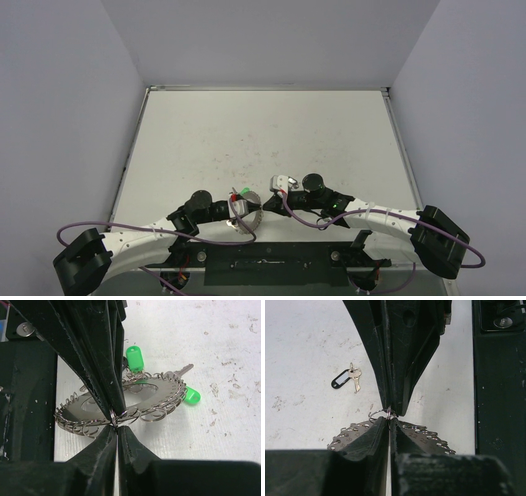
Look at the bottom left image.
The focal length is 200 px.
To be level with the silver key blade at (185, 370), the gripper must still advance 137 mm.
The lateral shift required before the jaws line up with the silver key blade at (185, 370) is 96 mm to the right.
